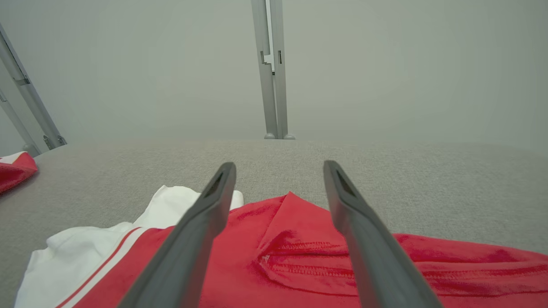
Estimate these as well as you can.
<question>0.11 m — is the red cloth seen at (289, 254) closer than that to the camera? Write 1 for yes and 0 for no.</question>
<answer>0</answer>
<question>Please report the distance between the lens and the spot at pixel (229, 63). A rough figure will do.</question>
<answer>0.69 m.</answer>
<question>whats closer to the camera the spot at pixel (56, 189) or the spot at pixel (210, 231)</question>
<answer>The spot at pixel (210, 231).</answer>
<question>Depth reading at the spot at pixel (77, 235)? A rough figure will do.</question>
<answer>0.22 m.</answer>
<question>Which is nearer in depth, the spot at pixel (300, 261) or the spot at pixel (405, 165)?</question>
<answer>The spot at pixel (300, 261).</answer>
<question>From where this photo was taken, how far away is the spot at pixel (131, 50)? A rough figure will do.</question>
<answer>0.72 m.</answer>
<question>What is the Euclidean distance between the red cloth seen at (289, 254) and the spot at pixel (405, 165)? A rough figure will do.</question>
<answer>0.25 m.</answer>
